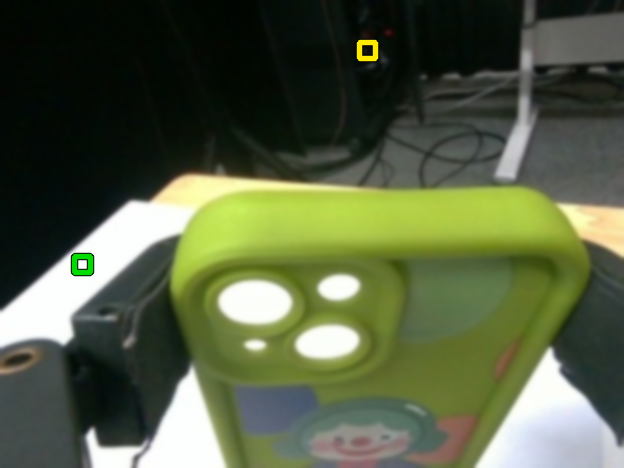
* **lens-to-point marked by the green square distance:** 51.5 cm.
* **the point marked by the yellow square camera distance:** 174.0 cm.
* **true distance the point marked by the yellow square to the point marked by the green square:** 154.7 cm.
